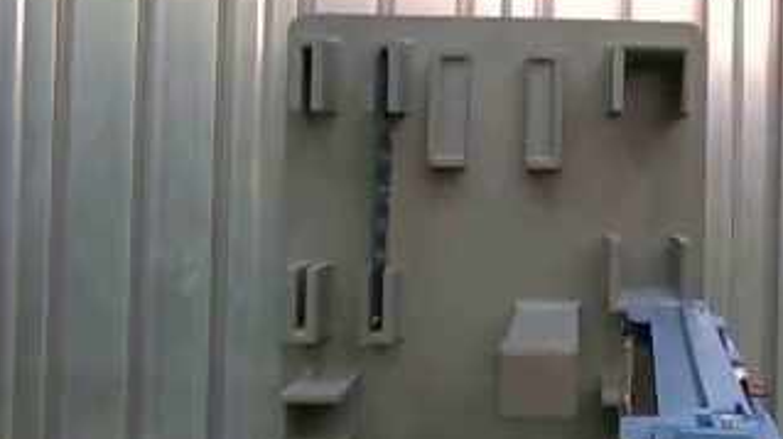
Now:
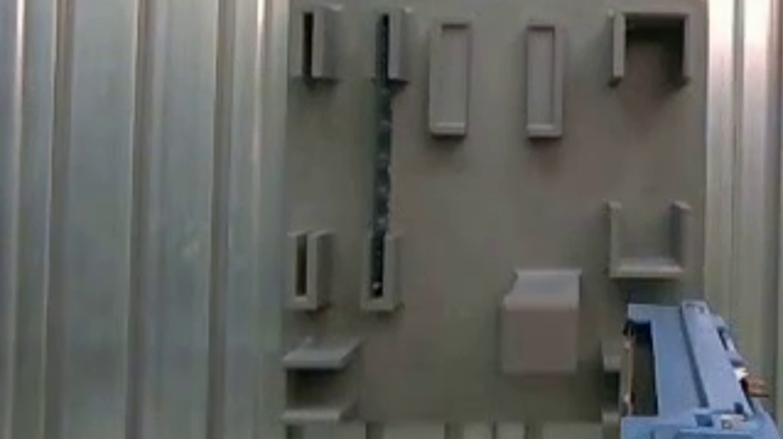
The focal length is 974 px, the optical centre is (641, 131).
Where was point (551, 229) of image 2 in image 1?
[550, 261]
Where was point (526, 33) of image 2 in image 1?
[525, 65]
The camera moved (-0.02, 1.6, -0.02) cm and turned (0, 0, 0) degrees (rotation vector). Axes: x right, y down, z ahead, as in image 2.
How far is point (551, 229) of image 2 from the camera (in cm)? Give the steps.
Match in image 1: (550, 261)
Lens distortion: small
With the camera's turn undone = (550, 261) rotated by (0, 0, 0) degrees = (550, 261)
Parallax in y = 261 - 229 = 32 px
Pixels from centre = 261 - 131 = 130 px
Depth = (focal length · move down - pixels from centre · move ahead) / parallax = (974 · 1.6 - 130 · (-0.02)) / 32 = (1558.4 - (-2.6)) / 32 = 1561 / 32 = 48.8 cm
